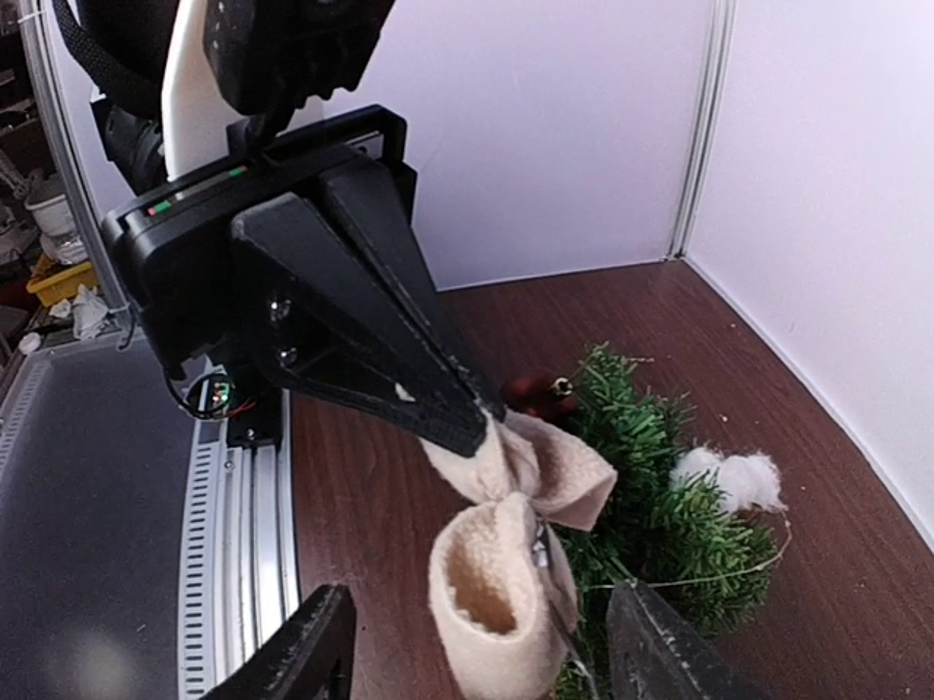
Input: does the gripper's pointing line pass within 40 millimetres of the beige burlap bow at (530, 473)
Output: Yes
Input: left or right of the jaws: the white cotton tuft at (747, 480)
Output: right
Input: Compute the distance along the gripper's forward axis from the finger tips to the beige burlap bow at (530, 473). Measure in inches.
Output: 1.3
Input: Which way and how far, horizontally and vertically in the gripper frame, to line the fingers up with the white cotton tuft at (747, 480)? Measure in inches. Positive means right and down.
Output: [5.3, 2.4]
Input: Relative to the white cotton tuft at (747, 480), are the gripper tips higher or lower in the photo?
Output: Lower
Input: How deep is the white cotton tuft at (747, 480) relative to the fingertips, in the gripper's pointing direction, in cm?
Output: 10.8
